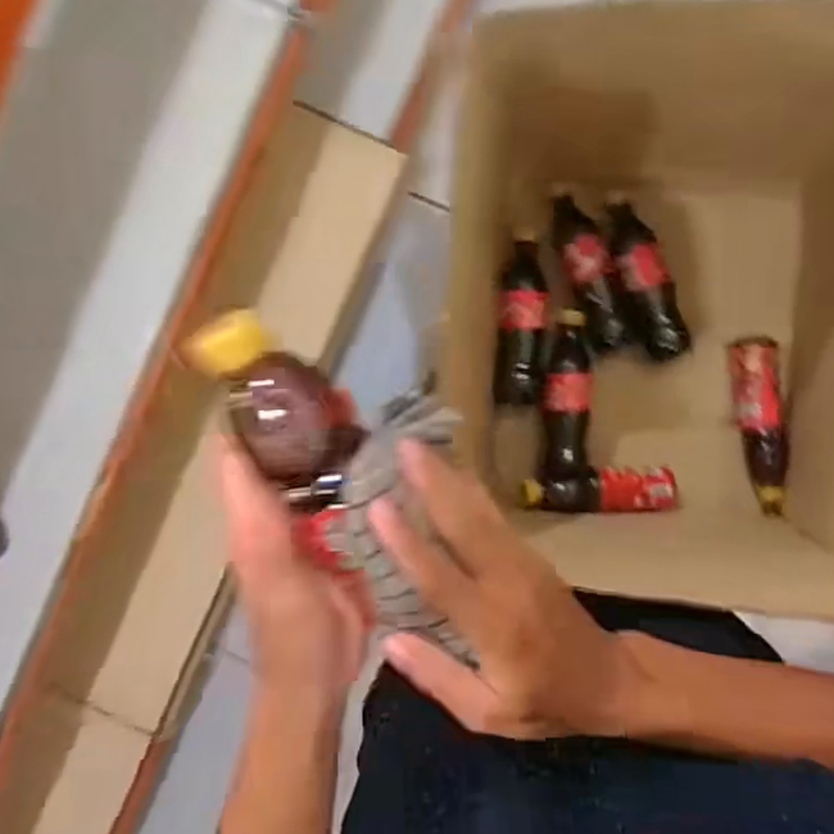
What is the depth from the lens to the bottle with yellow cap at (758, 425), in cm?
94.5
